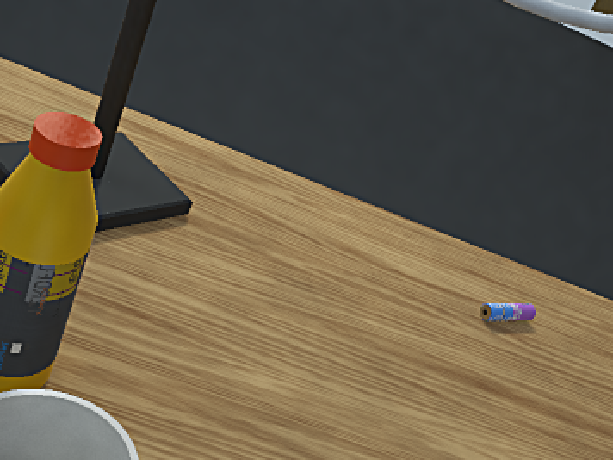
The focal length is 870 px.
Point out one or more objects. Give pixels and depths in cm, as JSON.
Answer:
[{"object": "bottle", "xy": [31, 259], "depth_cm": 41.9}, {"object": "battery", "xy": [507, 312], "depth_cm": 69.9}]

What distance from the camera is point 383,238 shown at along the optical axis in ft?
2.449

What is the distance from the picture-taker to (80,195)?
0.417m

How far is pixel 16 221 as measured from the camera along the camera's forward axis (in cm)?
41.2

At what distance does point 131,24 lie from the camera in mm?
570

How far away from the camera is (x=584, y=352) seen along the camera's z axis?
28.20 inches

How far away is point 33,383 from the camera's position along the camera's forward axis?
473 millimetres
